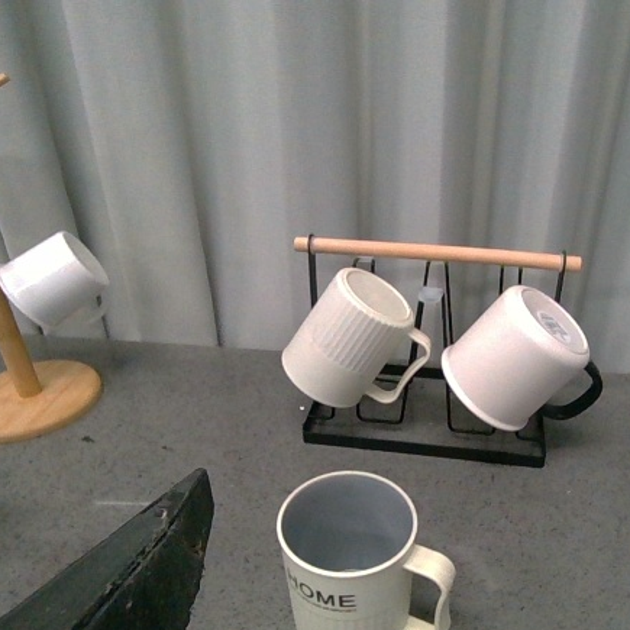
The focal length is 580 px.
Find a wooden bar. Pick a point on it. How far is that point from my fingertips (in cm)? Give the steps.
Where the fingertips would meet: at (437, 484), depth ~ 10.0 cm
Wooden bar: at (348, 246), depth ~ 51.1 cm
Forward = object depth - fingertip depth = 51.1 - 10.0 = 41.1 cm
Right of the fingertips ~ -4.6 cm
Down from the fingertips ~ -11.8 cm
Distance = sqrt(forward**2 + right**2 + down**2) = sqrt(41.1**2 + (-4.6)**2 + (-11.8)**2) = 43.0 cm
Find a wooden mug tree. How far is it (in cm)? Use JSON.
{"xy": [32, 399], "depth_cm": 58.7}
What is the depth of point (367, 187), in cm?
61.7
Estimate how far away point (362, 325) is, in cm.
45.5
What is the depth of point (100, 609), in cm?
6.7
